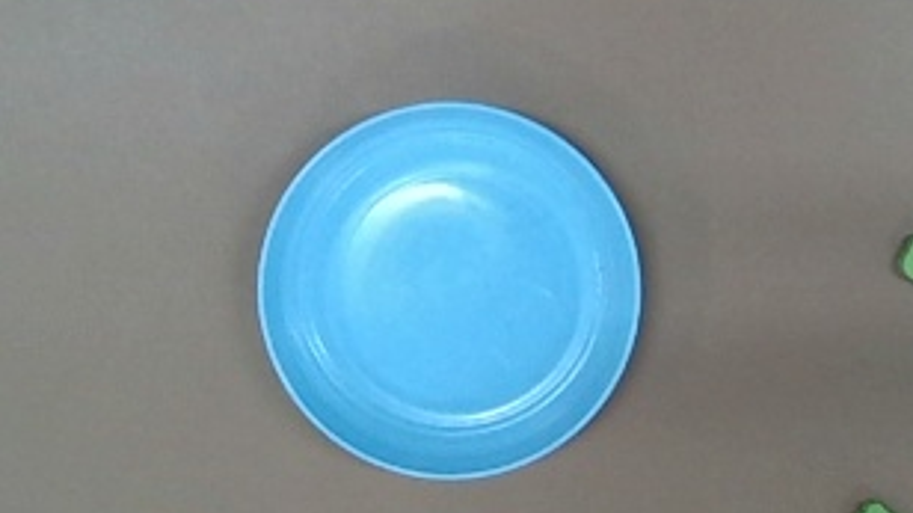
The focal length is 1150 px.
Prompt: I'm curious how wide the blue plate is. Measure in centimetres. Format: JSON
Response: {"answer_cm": 19.8}

